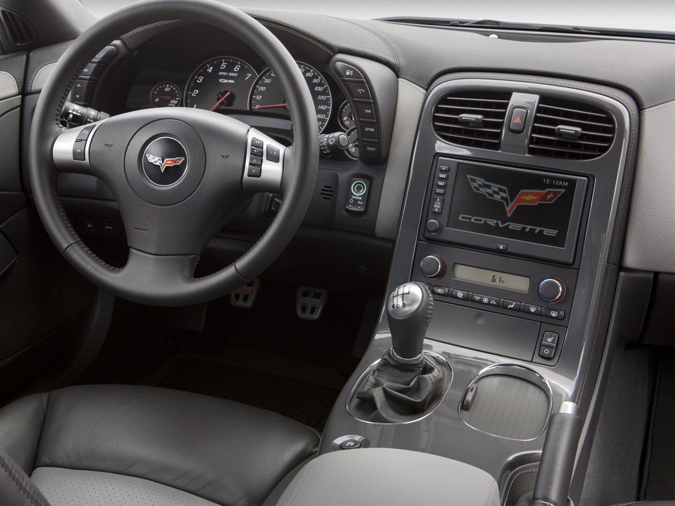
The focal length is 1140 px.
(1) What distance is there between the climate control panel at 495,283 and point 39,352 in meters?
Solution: 0.73
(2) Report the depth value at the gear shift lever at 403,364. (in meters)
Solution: 1.33
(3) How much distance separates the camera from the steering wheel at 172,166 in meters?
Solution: 1.35
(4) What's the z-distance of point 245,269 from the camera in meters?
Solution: 1.31
